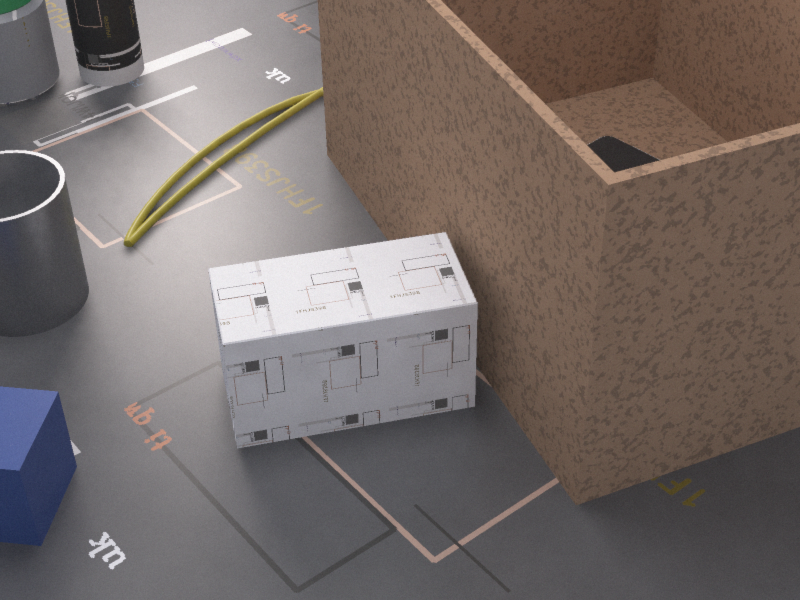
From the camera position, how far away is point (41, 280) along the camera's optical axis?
0.84 metres

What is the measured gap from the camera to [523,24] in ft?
3.35

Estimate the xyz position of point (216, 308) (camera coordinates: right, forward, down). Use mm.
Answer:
(-106, 753, 5)

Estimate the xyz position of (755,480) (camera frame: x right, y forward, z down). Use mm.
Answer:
(206, 755, 104)

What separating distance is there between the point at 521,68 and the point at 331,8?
194 millimetres

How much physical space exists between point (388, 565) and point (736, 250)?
0.25 meters

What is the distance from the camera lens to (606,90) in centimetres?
109.2

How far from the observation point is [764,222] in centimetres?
66.3

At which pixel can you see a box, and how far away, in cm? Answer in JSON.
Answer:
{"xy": [345, 338], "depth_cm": 74.7}

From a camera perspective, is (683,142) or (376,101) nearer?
(376,101)

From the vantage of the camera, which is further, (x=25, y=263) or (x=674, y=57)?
(x=674, y=57)

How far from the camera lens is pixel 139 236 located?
3.093ft

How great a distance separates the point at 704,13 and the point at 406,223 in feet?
1.02

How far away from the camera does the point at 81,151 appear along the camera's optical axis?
40.91 inches

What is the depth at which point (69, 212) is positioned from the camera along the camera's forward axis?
2.793ft

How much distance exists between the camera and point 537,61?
1.05 metres

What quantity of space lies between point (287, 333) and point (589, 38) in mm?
450

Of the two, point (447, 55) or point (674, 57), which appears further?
point (674, 57)
